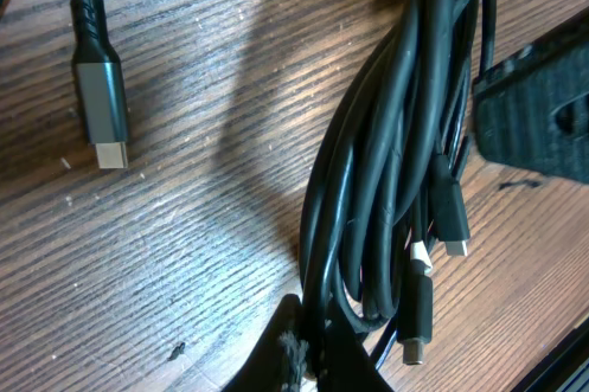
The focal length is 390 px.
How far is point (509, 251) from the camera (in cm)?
22.4
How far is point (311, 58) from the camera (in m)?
0.130
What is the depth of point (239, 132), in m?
0.125
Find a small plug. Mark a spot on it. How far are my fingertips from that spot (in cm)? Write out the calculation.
Where the fingertips would meet: at (312, 315), depth ≈ 9.5 cm
Small plug: at (100, 89), depth ≈ 9.9 cm
Forward = object depth - fingertip depth = 9.9 - 9.5 = 0.4 cm
Right of the fingertips ≈ -5.5 cm
Down from the fingertips ≈ -5.7 cm
Distance = sqrt(forward^2 + right^2 + down^2) = sqrt(0.4^2 + (-5.5)^2 + (-5.7)^2) = 7.9 cm
